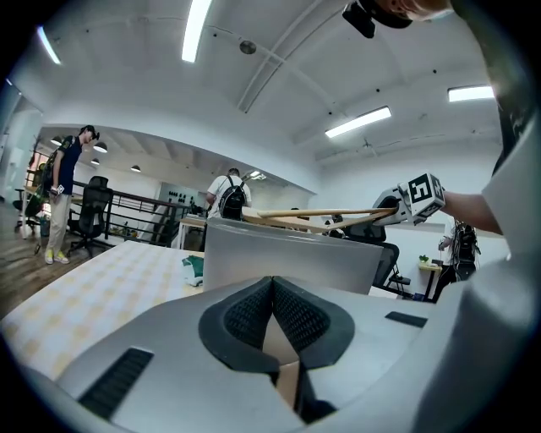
How far does the camera sit from the spot at pixel column 182, row 282?
0.4m
How far off is the spot at pixel column 360, row 191 from whoever took this picture?
3.0m
What is the true 3D distance from the container at column 287, row 259 to the spot at pixel column 265, row 131?
3.6m
Please report the distance between the lens and the spot at pixel column 366, row 293.
0.2m
camera to the spot at pixel column 264, row 196 distance pls
6.3m
